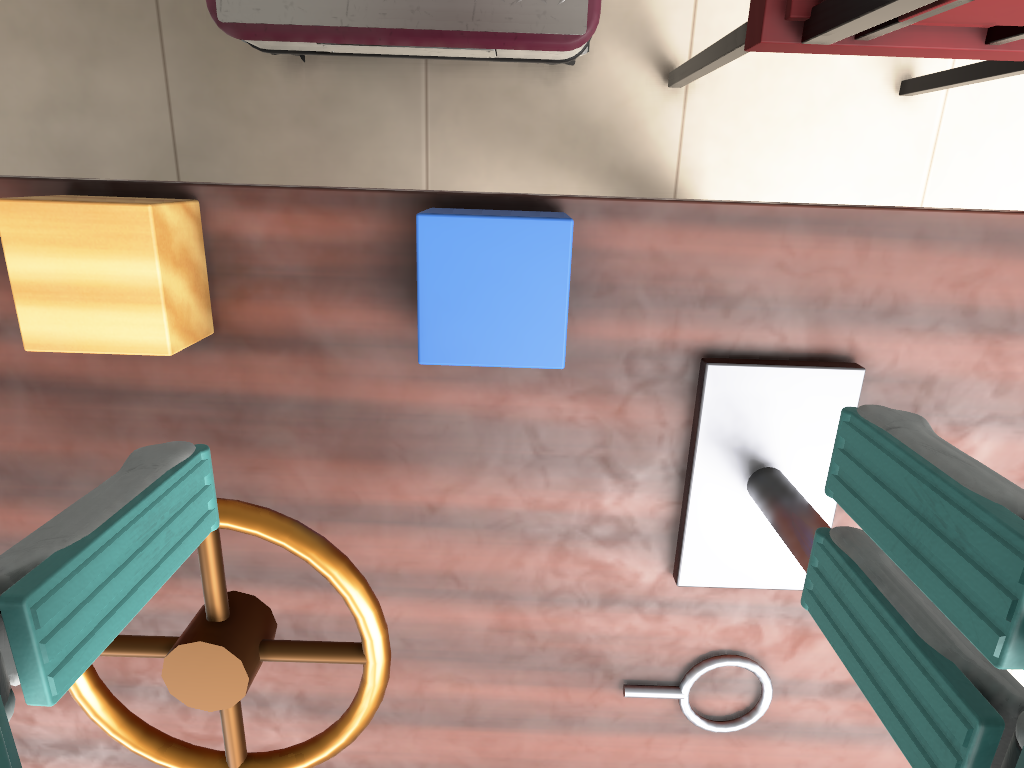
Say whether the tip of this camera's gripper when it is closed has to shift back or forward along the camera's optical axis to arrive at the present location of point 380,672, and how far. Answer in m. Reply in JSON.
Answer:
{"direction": "forward", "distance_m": 0.240}

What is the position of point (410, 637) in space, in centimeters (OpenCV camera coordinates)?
(-8.3, 20.8, 52.6)

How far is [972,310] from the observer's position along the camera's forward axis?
439 mm

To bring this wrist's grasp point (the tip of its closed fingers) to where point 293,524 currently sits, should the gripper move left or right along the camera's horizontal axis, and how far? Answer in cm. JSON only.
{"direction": "left", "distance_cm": 11.8}

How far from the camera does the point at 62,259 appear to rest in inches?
14.65

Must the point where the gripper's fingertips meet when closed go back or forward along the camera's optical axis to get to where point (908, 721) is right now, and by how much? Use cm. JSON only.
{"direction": "back", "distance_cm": 3.0}

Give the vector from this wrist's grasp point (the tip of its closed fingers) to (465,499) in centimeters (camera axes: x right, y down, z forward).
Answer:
(-3.6, 6.5, 35.8)

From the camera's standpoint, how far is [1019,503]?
85mm

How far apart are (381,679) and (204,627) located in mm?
103

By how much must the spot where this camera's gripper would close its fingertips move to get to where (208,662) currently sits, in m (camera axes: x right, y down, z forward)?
(-0.166, 0.129, 0.220)

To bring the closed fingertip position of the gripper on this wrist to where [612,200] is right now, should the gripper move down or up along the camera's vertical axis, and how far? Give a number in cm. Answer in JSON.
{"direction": "up", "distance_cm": 14.2}

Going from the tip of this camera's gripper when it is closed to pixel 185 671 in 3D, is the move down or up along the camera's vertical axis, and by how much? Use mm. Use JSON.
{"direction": "down", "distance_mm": 135}

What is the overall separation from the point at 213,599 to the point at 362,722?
0.375 ft

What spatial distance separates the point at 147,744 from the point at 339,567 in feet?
0.585

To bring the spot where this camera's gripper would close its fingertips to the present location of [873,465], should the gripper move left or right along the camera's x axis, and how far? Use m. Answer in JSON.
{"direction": "right", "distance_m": 0.061}

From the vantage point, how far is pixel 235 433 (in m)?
0.471

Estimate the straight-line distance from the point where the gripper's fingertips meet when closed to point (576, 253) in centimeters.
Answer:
32.2

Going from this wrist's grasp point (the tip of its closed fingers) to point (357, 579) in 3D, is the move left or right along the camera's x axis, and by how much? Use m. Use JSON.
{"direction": "left", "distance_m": 0.086}

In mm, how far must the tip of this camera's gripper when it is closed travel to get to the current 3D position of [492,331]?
261

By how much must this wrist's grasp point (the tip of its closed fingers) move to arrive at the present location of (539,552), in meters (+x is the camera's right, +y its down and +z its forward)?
(0.021, 0.109, 0.372)
